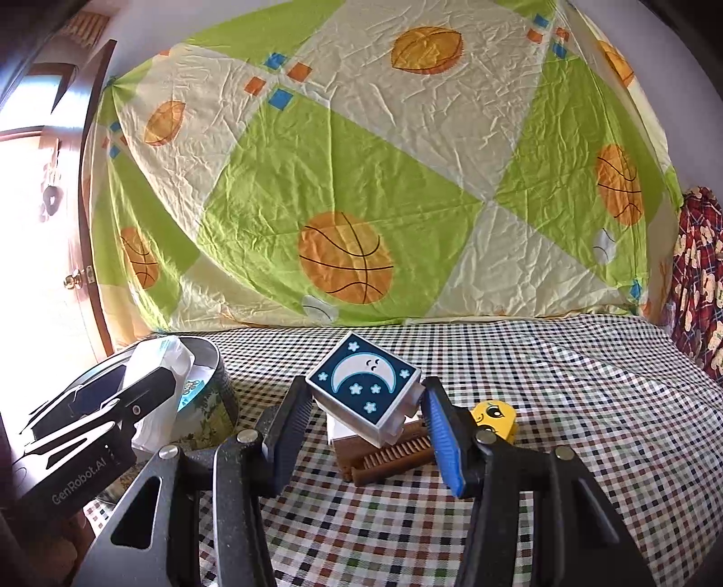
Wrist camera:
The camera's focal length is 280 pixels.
From where the camera is, is the checked tablecloth at (564, 407) the more distant one compared to point (558, 160)?
a. Yes
b. No
Answer:
b
In terms of depth, which comes first from the camera: the brown comb at (388, 456) or point (160, 203)?
a. the brown comb at (388, 456)
b. point (160, 203)
Answer:
a
Does point (233, 482) sit beyond the 4cm mark from the camera?
a. Yes
b. No
Answer:
a
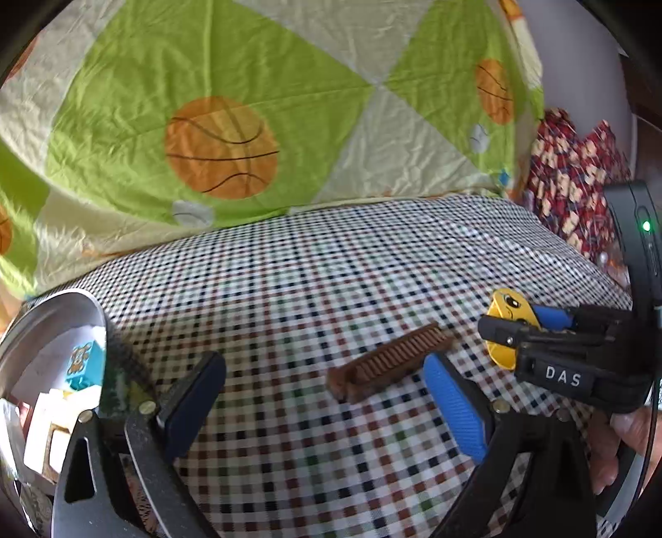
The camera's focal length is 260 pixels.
From where the camera is, is point (203, 460) the more distant one compared to point (183, 94)?
a. No
b. Yes
Answer:
a
In terms of depth, which comes first from the camera: point (371, 235) or point (401, 333)?
a. point (371, 235)
b. point (401, 333)
Answer:
b
Does the checked table at (331, 265) sit beyond the 13cm mark from the camera?
a. Yes
b. No
Answer:
a
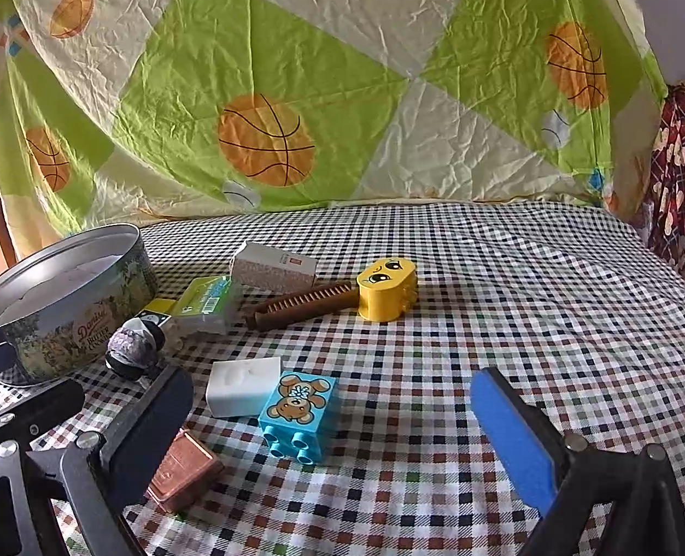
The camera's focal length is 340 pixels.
From where the camera is, is the round cookie tin at (65, 300) the more distant one compared to point (150, 404)?
a. Yes
b. No
Answer:
a
In terms of depth, which comes first from the camera: point (472, 423) or the checked cloth at (519, 311)?
a. point (472, 423)
b. the checked cloth at (519, 311)
Answer:
a
Does the grey-white box at (273, 267) sit beyond the 73cm mark from the camera?
a. Yes
b. No
Answer:
b
